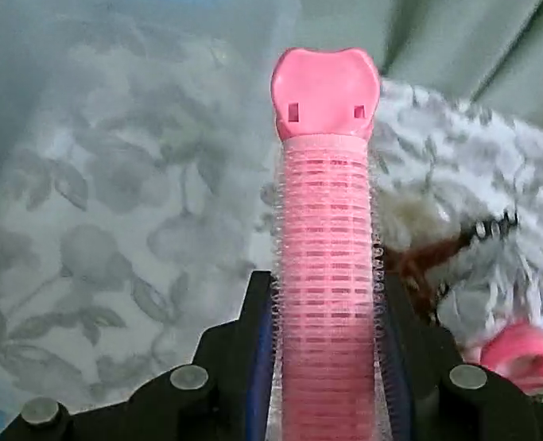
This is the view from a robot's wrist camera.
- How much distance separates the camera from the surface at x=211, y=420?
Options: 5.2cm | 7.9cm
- 7.9cm
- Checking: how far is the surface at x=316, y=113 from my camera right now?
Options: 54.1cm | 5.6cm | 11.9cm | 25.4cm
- 11.9cm
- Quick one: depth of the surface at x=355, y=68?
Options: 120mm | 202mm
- 120mm
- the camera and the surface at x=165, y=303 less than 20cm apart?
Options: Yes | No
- No
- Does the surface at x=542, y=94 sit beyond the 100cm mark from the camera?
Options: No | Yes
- No
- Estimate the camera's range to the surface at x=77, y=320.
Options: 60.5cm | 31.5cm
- 31.5cm
